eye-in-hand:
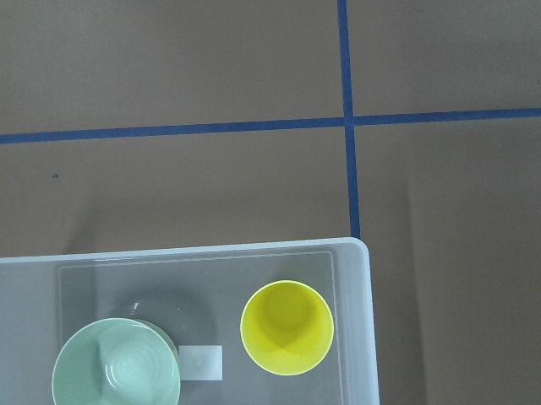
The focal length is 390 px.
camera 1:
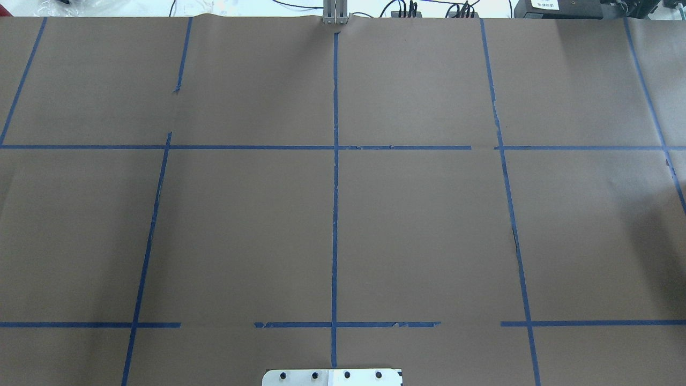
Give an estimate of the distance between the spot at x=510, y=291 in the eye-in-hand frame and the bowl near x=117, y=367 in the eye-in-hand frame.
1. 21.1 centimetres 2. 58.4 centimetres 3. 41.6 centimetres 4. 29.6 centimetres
3. 41.6 centimetres

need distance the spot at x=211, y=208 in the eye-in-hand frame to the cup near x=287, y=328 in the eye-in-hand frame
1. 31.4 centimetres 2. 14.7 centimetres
2. 14.7 centimetres

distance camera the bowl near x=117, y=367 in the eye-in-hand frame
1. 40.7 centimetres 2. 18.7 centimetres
1. 40.7 centimetres

